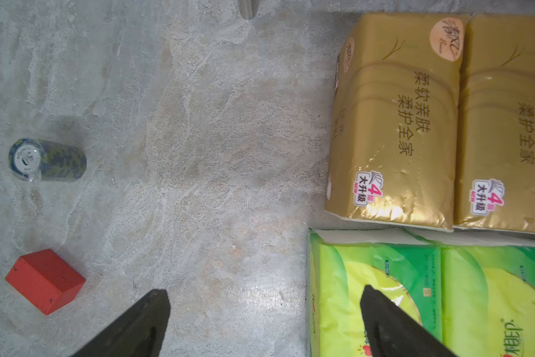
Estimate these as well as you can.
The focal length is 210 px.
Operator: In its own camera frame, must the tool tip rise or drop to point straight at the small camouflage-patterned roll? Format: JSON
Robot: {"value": "up"}
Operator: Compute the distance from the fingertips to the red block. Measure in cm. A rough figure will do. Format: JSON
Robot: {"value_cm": 25}
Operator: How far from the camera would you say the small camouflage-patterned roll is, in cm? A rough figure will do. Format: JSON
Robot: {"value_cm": 20}
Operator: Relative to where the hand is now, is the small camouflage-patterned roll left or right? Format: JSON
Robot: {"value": "left"}
